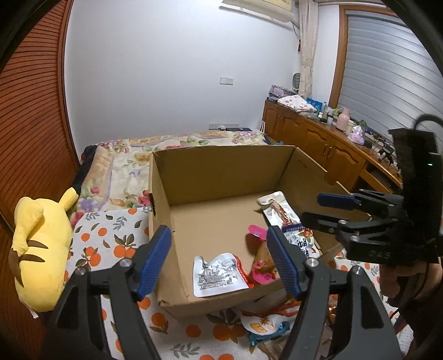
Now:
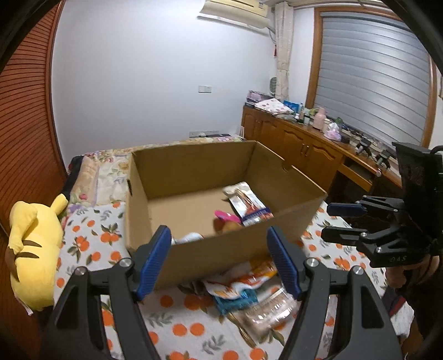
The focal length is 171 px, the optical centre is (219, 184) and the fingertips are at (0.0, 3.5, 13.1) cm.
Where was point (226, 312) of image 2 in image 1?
[258, 342]
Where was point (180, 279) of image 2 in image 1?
[208, 306]
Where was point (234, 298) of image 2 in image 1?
[271, 333]
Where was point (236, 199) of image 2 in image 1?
[271, 211]
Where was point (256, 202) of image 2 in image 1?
[292, 216]
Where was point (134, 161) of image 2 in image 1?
[156, 163]
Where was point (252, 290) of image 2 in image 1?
[288, 321]
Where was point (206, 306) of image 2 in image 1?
[237, 337]
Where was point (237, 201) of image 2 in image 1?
[272, 214]
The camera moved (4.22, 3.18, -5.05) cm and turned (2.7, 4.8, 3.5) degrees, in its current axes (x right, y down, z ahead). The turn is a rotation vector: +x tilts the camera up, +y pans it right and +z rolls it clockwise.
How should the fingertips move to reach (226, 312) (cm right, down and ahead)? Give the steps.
Same point in image 1: (258, 342)
Lens distortion: too large to triangulate
Depth by eye ≈ 19.3 cm
Right of the camera ≈ 1.0 cm
Down from the camera ≈ 18.4 cm
From the fingertips = (right, down, depth) - fingertips = (1.0, 18.4, 19.3) - (0.0, 3.5, 13.1) = (1.0, 14.9, 6.2) cm
Would the fingertips close on that exact spot? no
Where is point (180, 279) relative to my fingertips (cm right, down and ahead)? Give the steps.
Same point in image 1: (208, 306)
Lens distortion: too large to triangulate
Depth by eye ≈ 21.0 cm
Right of the camera ≈ -5.6 cm
Down from the camera ≈ 13.5 cm
From the fingertips = (right, down, depth) - fingertips = (-5.6, 13.5, 21.0) - (0.0, 3.5, 13.1) = (-5.6, 10.0, 7.9) cm
Would the fingertips close on that exact spot? no
